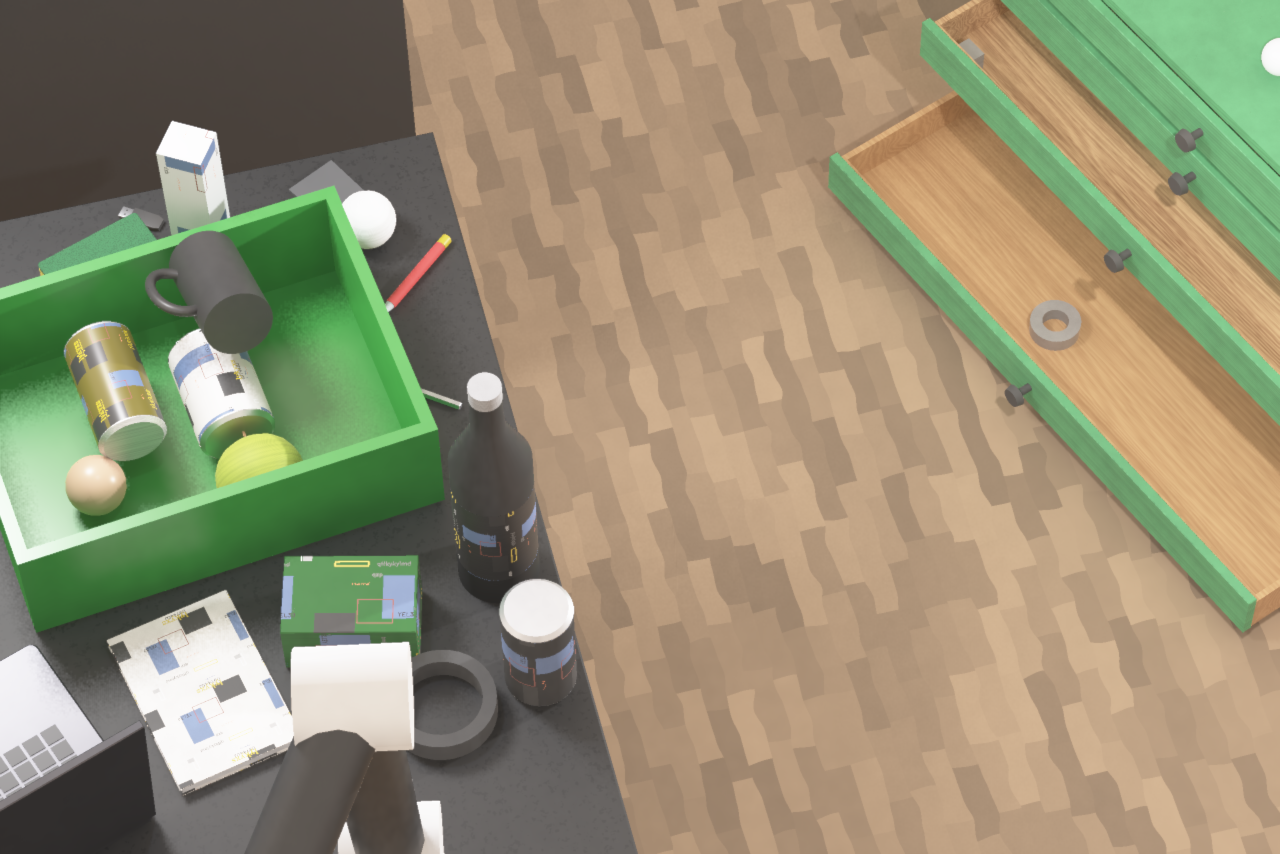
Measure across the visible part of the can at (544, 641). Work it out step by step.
Actual size ~ 6.4 cm
Opposite edges: (502, 644), (574, 640)
Size in pixels = sqrt((574 - 502)**2 + (644 - 640)**2) = 72 px
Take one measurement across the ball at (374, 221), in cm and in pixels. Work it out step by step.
Actual size ~ 5.4 cm
Opposite edges: (361, 191), (383, 243)
Size in pixels = sqrt((383 - 361)**2 + (243 - 191)**2) = 56 px
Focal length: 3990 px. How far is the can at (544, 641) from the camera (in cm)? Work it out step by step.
Depth = focal length * actual size / size in pixels = 3990 * 6.4 / 72 = 354.7 cm
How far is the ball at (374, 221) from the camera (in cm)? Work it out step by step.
Depth = focal length * actual size / size in pixels = 3990 * 5.4 / 56 = 384.8 cm
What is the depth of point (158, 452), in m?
3.789
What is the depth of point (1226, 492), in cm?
466.6
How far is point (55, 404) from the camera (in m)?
3.821
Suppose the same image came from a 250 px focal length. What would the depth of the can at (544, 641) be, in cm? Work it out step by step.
Depth = focal length * actual size / size in pixels = 250 * 6.4 / 72 = 22.2 cm
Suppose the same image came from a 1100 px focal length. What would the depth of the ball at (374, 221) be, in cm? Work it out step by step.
Depth = focal length * actual size / size in pixels = 1100 * 5.4 / 56 = 106.1 cm
